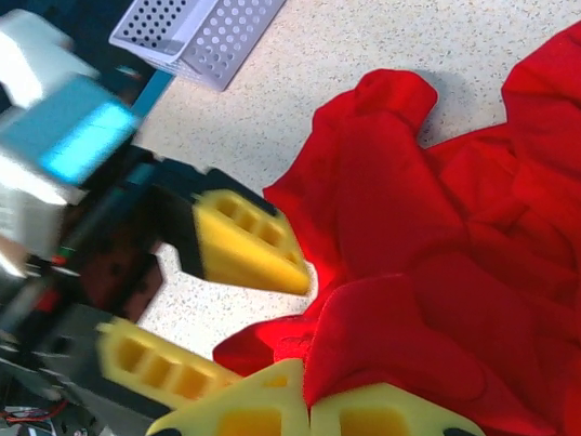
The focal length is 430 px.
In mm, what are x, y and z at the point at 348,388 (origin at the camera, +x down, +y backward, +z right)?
(30, -74, 10)

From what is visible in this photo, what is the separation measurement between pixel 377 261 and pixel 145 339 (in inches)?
7.15

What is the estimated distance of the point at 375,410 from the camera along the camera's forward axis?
0.07 meters

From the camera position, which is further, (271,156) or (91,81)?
(271,156)

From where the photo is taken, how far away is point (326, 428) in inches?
2.44

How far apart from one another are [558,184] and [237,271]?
19.3cm

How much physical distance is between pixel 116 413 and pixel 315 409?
10.1 cm

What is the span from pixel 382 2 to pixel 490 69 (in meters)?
0.17

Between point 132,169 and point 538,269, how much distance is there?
0.761ft

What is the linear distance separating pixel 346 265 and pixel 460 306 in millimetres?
90

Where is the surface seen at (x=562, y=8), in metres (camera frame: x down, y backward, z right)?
(-0.172, -0.338, 0.222)

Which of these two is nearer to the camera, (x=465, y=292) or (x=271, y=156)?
(x=465, y=292)

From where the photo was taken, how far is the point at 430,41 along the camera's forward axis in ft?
1.33

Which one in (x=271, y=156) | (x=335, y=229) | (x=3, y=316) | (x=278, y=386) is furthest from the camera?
(x=271, y=156)

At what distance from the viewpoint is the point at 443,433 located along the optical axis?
0.06 metres

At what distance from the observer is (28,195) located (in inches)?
4.72

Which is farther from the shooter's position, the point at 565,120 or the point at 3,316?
the point at 565,120

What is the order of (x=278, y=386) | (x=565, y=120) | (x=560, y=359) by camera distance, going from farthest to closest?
(x=565, y=120), (x=560, y=359), (x=278, y=386)

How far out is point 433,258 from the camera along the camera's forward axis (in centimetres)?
26.9

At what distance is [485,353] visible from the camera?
22.6 centimetres

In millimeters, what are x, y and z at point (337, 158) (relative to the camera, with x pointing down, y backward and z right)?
(-51, -361, 40)

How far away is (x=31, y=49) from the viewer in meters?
0.13

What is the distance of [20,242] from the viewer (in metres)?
0.15
